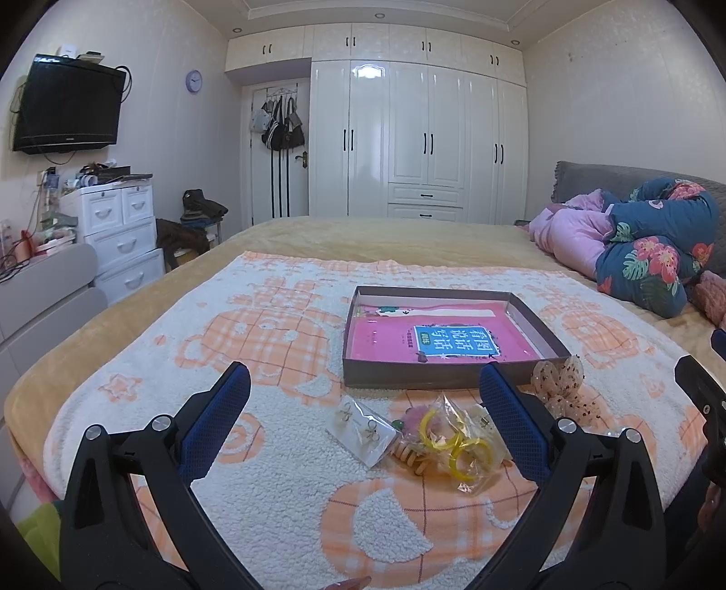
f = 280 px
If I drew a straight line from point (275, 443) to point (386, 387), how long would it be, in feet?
0.5 feet

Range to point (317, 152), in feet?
8.2 feet

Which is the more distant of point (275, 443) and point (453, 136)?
Point (453, 136)

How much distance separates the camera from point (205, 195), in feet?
7.6 feet

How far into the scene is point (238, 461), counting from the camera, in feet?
0.6 feet

